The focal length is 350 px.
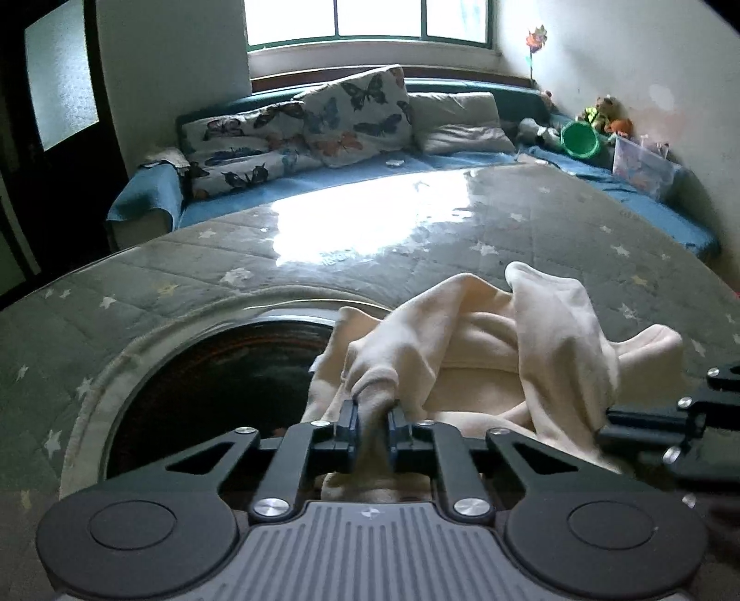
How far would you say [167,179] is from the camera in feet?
3.297

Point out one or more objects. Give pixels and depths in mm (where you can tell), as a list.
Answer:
- bright window (370, 20)
- grey star-patterned table cover (184, 258): 324 mm
- blue sofa (416, 162): 1401 mm
- cream garment (486, 342): 197 mm
- green bowl (580, 138): 1490 mm

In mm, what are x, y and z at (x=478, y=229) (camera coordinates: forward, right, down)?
(339, 113, -99)

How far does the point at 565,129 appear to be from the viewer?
152.6 cm

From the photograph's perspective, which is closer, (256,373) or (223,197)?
(256,373)

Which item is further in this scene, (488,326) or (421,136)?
(421,136)

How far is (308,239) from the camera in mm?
333

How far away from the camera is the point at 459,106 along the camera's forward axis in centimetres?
151.7

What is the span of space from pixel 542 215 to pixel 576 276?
0.124 m

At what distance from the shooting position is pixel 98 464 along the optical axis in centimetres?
16.1

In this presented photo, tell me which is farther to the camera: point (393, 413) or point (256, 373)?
point (256, 373)

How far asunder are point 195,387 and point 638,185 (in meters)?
1.991

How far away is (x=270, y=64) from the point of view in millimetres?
1680

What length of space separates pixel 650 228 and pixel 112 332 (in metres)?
0.672

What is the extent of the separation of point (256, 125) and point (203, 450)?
157.8 centimetres

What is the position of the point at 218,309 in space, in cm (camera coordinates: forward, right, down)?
(26.4, -12.6, -1.2)

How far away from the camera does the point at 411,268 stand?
292 millimetres

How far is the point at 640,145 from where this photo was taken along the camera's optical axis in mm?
1208
